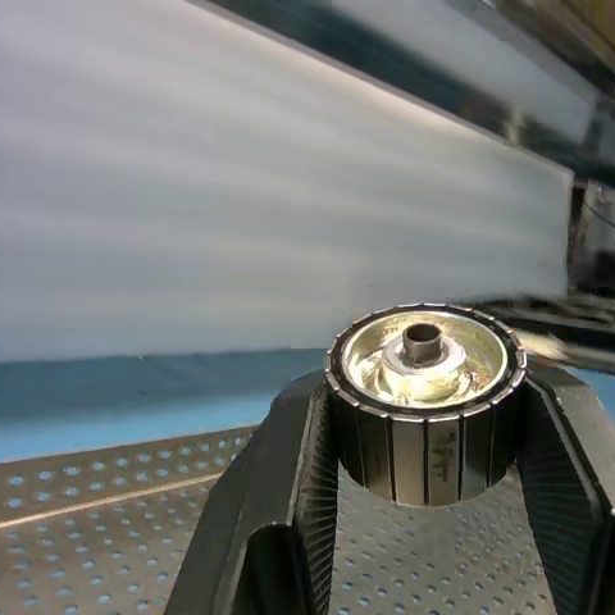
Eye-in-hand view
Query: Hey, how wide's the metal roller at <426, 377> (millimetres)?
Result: It's about 31 mm across.
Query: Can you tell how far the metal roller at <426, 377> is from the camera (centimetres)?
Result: It's roughly 8.5 cm from the lens.
